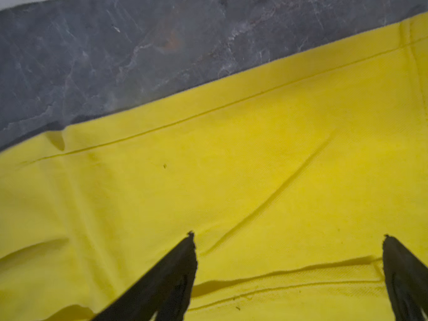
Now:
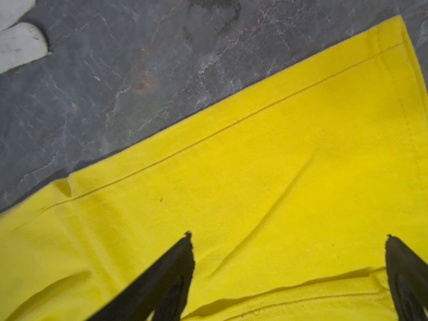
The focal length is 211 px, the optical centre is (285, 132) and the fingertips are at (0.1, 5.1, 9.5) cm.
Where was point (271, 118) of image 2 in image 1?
[296, 93]
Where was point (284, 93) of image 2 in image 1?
[312, 70]
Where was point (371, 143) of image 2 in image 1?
[390, 129]
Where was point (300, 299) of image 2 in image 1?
[297, 284]
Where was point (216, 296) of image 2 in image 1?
[207, 277]
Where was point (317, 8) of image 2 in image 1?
out of view
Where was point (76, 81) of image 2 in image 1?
[92, 29]
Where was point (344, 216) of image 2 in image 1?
[354, 201]
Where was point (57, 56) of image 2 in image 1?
[76, 0]
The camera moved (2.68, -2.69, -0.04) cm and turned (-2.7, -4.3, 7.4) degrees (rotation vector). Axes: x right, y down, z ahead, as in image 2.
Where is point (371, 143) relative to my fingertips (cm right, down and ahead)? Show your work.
In image 1: (390, 129)
Lens distortion: small
Without the rotation = (390, 129) rotated by (2.7, 4.3, -7.4) degrees = (409, 104)
Disparity in y = 104 - 143 = -39 px
Pixels from centre = 104 - 132 = -28 px
Depth = (focal length × move down - pixels from centre × move ahead) / disparity = (211 × (-2.69) - (-28) × (-0.04)) / (-39) = (-567.59 - 1.12) / (-39) = -568.71 / (-39) = 14.6 cm
Right of the camera = (x - centre x) × depth / focal length = (371 - 285) × 14.6 / 211 = 6.0 cm
Down from the camera = (y - centre y) × depth / focal length = (143 - 132) × 14.6 / 211 = 0.8 cm
Offset = (right, down, depth) - fingertips = (6.0, 0.8, 14.6) - (0.1, 5.1, 9.5) = (5.9, -4.3, 5.1) cm
Between the fingers? no
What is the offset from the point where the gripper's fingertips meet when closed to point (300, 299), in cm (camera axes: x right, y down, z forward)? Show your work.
In image 1: (297, 284)
Lens distortion: small
Without the rotation = (297, 284) rotated by (2.7, 4.3, -7.4) degrees = (331, 267)
Disparity in y = 267 - 299 = -32 px
Pixels from centre = 267 - 132 = 135 px
Depth = (focal length × move down - pixels from centre × move ahead) / disparity = (211 × (-2.69) - 135 × (-0.04)) / (-32) = (-567.59 - (-5.4)) / (-32) = -562.19 / (-32) = 17.6 cm
Right of the camera ≈ 1.2 cm
Down from the camera ≈ 13.0 cm
Offset = (right, down, depth) - fingertips = (1.2, 13.0, 17.6) - (0.1, 5.1, 9.5) = (1.1, 7.9, 8.1) cm
Between the fingers? no
